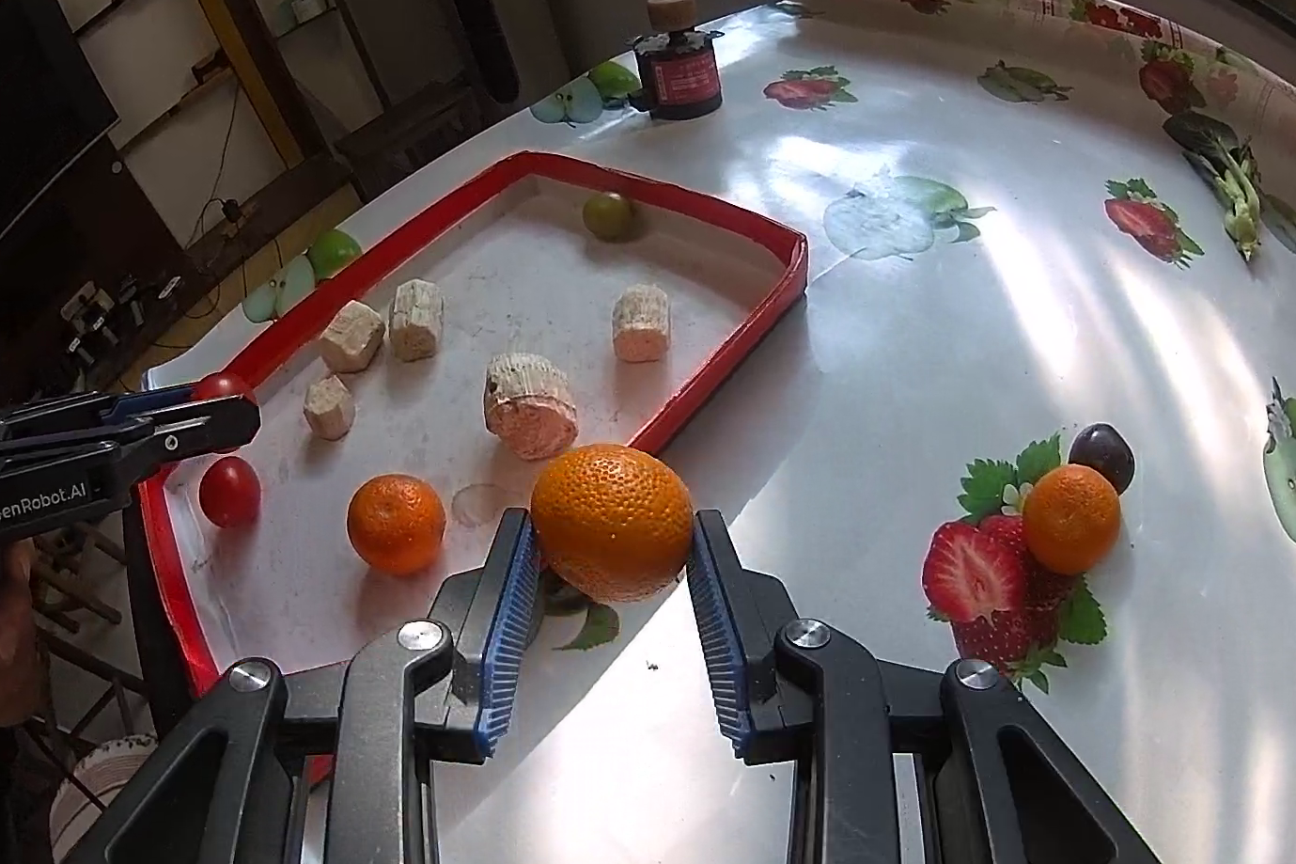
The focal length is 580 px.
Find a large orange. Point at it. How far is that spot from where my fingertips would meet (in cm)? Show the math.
Where the fingertips would meet: at (612, 536), depth ≈ 12.9 cm
Large orange: at (609, 520), depth ≈ 10.1 cm
Ahead = object depth - fingertip depth = 10.1 - 12.9 = -2.8 cm
Right of the fingertips ≈ -0.1 cm
Down from the fingertips ≈ -1.1 cm
Straight-line distance = sqrt(ahead^2 + right^2 + down^2) = sqrt((-2.8)^2 + (-0.1)^2 + (-1.1)^2) = 3.0 cm
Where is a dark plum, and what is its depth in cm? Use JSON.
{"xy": [1101, 452], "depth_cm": 14.3}
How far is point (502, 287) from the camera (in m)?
0.299
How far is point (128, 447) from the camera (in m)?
0.126
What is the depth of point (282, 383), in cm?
28.7
